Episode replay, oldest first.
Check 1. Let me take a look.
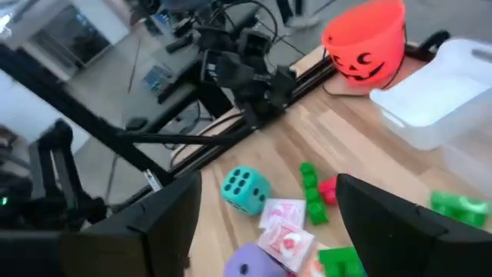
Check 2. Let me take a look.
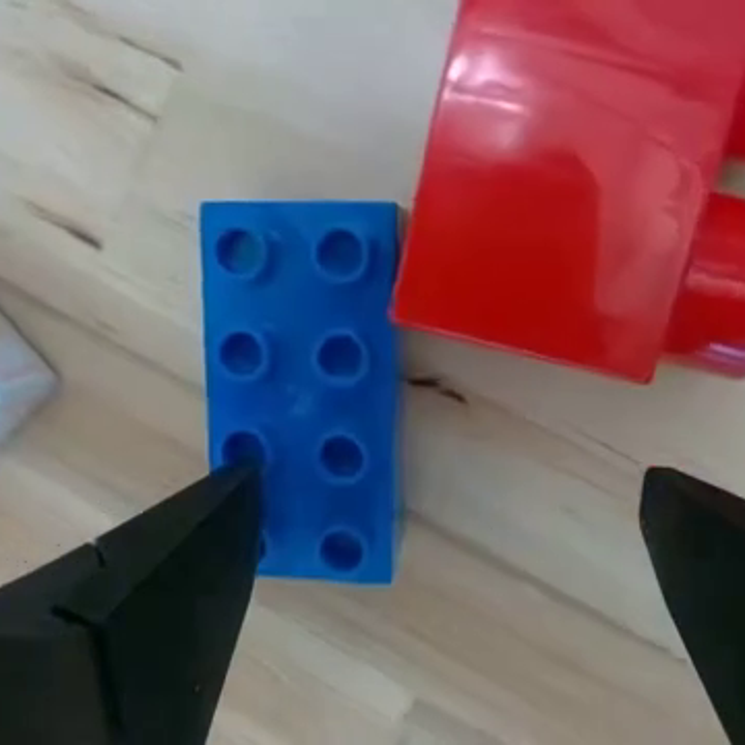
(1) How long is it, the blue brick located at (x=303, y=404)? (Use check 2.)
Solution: I make the blue brick located at (x=303, y=404) about 6.0 centimetres.
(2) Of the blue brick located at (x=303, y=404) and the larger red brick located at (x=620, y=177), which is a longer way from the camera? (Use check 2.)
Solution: The more distant is the blue brick.
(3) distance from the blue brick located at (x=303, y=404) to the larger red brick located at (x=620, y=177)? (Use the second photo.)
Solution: Straight line: 5.7 centimetres.
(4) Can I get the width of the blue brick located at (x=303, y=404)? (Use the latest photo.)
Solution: About 3.1 centimetres, judging by the image.
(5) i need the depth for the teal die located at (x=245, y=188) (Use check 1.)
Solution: Somewhere near 51.2 centimetres.
